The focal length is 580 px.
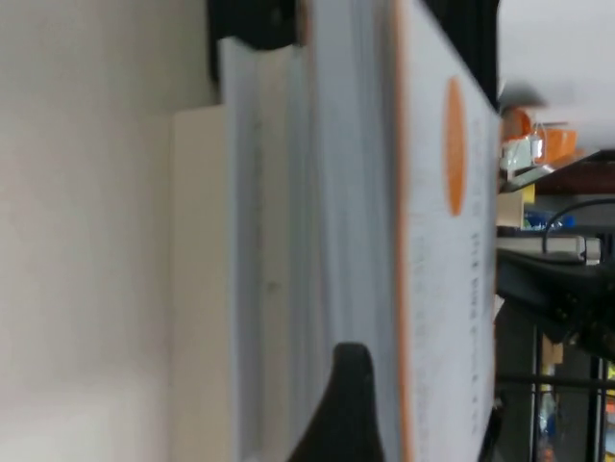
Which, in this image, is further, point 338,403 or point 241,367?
point 241,367

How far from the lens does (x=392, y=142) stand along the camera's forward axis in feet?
0.510

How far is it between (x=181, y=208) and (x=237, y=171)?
44 millimetres

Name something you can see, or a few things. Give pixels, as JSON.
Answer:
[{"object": "book", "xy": [432, 242]}]

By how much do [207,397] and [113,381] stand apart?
4.0 cm

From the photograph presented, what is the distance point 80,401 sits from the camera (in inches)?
7.90

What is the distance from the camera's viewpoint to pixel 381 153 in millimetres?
154

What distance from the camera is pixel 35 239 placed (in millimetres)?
183

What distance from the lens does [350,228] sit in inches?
6.00

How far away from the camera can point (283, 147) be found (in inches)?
8.78

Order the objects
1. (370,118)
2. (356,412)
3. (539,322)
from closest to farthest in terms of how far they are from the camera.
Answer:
(356,412), (370,118), (539,322)

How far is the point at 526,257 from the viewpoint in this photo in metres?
0.406

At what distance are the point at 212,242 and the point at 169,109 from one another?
6.0cm

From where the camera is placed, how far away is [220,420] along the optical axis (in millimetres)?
235

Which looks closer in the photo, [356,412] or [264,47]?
[356,412]

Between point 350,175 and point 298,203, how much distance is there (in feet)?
0.228

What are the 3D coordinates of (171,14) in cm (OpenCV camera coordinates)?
(-5.6, -9.5, 24.9)

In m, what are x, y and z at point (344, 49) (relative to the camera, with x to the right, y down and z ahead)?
(0.011, -0.050, 0.153)
